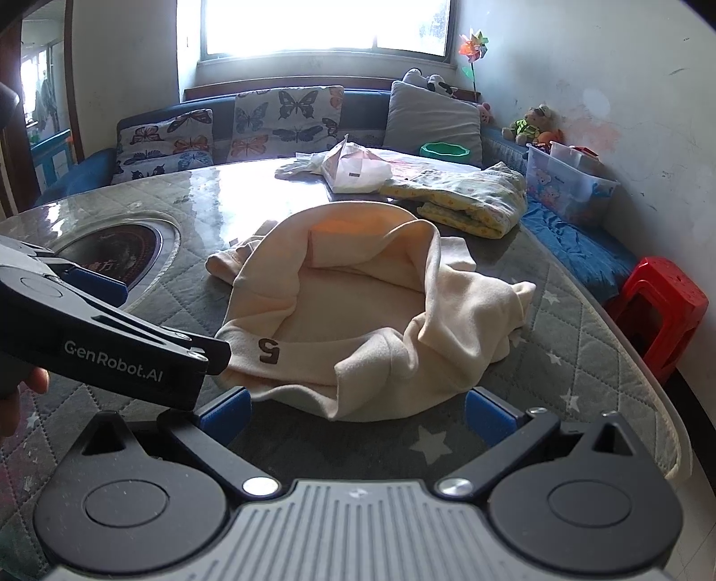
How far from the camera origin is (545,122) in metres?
1.430

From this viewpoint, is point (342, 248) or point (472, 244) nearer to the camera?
point (342, 248)

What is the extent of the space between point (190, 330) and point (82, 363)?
187mm

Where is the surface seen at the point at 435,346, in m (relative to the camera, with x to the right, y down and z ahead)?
(0.044, 0.021, 0.185)

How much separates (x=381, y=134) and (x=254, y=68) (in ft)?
3.881

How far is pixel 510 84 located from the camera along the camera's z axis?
162.9 cm

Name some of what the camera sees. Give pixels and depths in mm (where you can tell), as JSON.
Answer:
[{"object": "white plastic packet", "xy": [358, 172], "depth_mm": 440}, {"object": "red plastic stool", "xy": [662, 304]}, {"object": "folded yellow-and-green patterned blanket", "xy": [475, 197]}, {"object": "table", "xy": [121, 255], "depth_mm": 336}]

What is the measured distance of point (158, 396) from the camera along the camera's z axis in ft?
0.295

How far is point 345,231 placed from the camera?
0.273m

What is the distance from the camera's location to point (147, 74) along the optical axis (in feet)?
4.364

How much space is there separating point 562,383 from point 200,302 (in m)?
0.313

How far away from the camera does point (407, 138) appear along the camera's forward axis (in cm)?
169.4

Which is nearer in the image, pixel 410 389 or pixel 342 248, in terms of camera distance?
pixel 410 389

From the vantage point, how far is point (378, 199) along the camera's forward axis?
45.8 cm

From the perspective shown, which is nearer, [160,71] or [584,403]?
[584,403]

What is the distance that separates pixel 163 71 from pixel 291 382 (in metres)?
2.199

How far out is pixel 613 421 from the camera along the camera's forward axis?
0.068 meters

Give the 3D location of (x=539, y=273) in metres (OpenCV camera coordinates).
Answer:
(0.208, -0.042, 0.339)
